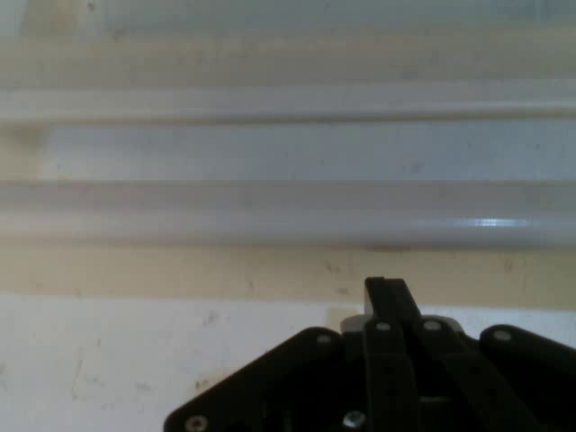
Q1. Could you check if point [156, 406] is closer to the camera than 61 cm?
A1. yes

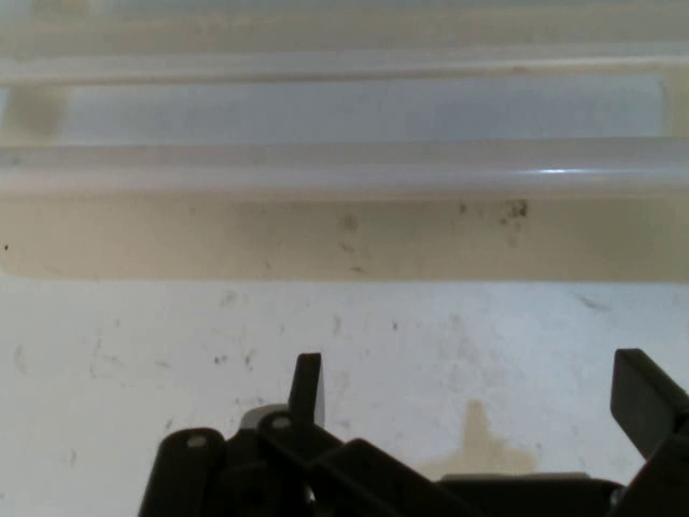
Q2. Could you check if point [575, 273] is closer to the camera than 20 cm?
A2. no

